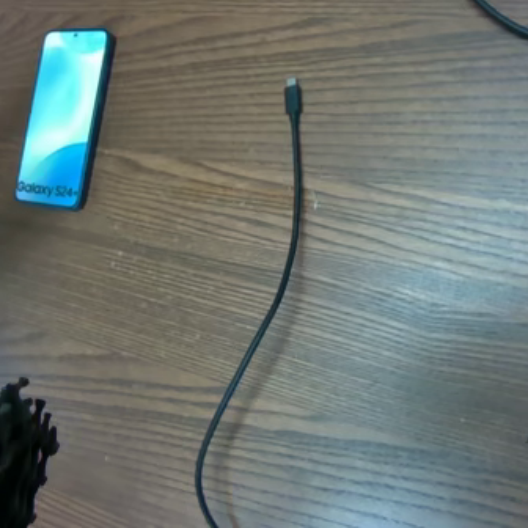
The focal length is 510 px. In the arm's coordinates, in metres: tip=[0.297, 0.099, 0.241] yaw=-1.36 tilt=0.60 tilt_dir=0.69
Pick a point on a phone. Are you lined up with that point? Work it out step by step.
Phone: at (76, 58)
Where the gripper would land if lowered straight down: (422, 333)
Offset right in the picture ≈ -0.292 m
Offset up in the picture ≈ 0.228 m
Picture right, in the arm's axes = (cos(yaw), sin(yaw)) = (cos(-1.36), sin(-1.36)) = (0.209, -0.978)
Picture up, in the arm's axes = (-sin(yaw), cos(yaw)) = (0.978, 0.209)
Move = offset right · picture right + offset up · picture up = -0.292 · (0.209, -0.978) + 0.228 · (0.978, 0.209) = (0.162, 0.333) m
Target = tip + move = (0.297, 0.099) + (0.162, 0.333) = (0.459, 0.432) m
Distance to move = √(0.162² + 0.333²) = 0.370 m
Lined up (within 0.02 m)? 0.370 ≥ 0.02, so no
